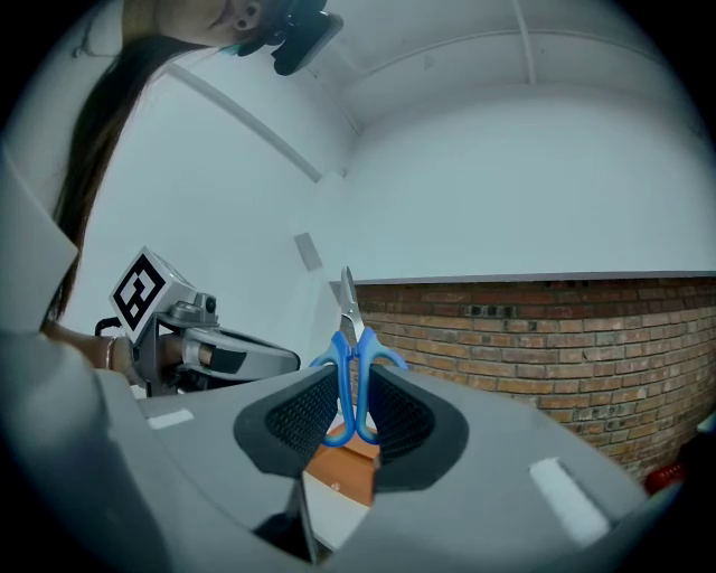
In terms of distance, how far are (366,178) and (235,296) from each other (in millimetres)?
1102

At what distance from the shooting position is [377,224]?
89.3cm

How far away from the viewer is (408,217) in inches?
30.95

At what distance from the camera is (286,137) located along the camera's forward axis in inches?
33.77

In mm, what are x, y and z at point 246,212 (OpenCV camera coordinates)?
(-583, -375, 759)

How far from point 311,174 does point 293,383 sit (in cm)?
133.5

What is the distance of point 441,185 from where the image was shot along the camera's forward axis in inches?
28.56

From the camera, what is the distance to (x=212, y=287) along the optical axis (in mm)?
630

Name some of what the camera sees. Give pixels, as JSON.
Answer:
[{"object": "box", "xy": [345, 476]}, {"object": "scissors", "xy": [354, 368]}]

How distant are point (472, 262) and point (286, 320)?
0.954 m

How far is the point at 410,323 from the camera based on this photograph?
786 millimetres

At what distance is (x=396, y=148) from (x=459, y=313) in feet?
3.837

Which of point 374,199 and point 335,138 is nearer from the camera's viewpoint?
point 374,199

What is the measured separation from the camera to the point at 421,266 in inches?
26.88

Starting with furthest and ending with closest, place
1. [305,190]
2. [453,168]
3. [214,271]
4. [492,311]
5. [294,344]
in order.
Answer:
1. [305,190]
2. [294,344]
3. [453,168]
4. [214,271]
5. [492,311]

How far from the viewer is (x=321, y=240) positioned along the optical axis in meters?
0.956

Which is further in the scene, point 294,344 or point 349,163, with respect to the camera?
point 349,163

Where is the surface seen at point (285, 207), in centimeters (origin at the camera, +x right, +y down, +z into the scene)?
(-43.5, -46.1, 93.4)
